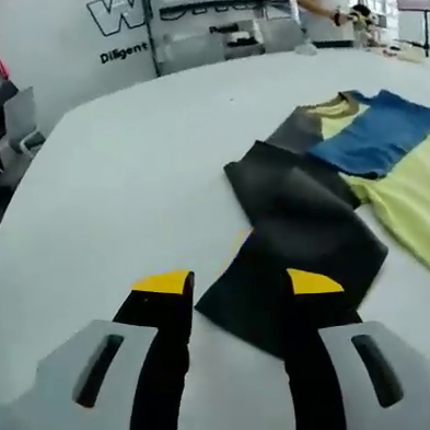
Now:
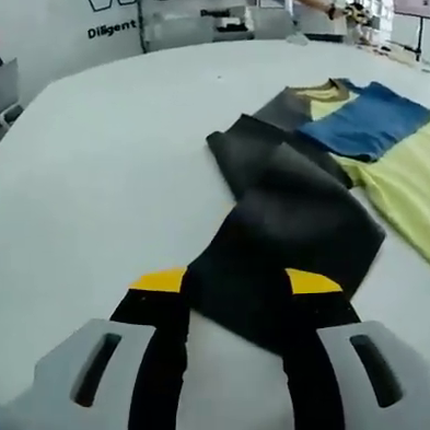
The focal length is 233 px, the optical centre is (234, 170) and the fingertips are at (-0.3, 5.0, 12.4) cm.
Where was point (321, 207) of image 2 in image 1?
[328, 227]
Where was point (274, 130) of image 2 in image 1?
[285, 155]
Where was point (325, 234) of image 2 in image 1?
[334, 255]
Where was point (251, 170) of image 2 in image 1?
[265, 197]
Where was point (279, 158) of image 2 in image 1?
[291, 183]
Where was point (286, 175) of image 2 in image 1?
[296, 199]
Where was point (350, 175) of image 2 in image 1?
[357, 194]
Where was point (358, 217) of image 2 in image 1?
[362, 236]
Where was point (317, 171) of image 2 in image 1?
[326, 193]
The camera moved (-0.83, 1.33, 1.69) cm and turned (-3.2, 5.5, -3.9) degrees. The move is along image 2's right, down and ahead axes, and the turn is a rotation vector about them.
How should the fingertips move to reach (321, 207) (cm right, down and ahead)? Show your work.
In image 1: (328, 227)
Lens distortion: too large to triangulate
Depth ≈ 14.7 cm
Right of the camera ≈ 5.8 cm
Down from the camera ≈ 2.5 cm
From the fingertips = (right, down, depth) − fingertips = (5.8, 2.5, 14.7) − (-0.3, 5.0, 12.4) = (6.1, -2.5, 2.3) cm
If I closed now, would that point be between the fingertips? no
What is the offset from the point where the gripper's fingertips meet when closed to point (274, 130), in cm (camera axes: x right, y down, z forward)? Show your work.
In image 1: (285, 155)
Lens distortion: small
Without the rotation = (285, 155) rotated by (3.2, -5.5, 3.9) degrees = (263, 145)
Disparity in y = 145 − 130 = 15 px
Pixels from centre = 145 − 170 = -25 px
Depth = (focal length × move down − pixels from centre × move ahead) ÷ disparity = (233 × 1.33 − (-25) × 1.69) ÷ 15 = (309.89 − (-42.25)) ÷ 15 = 352.14 ÷ 15 = 23.5 cm
Right of the camera = (x − centre x) × depth ÷ focal length = (274 − 234) × 23.5 ÷ 233 = 4.0 cm
Down from the camera = (y − centre y) × depth ÷ focal length = (130 − 170) × 23.5 ÷ 233 = -4.0 cm
From the fingertips = (right, down, depth) − fingertips = (4.0, -4.0, 23.5) − (-0.3, 5.0, 12.4) = (4.3, -9.0, 11.1) cm
If I closed now, would that point be between the fingertips? no
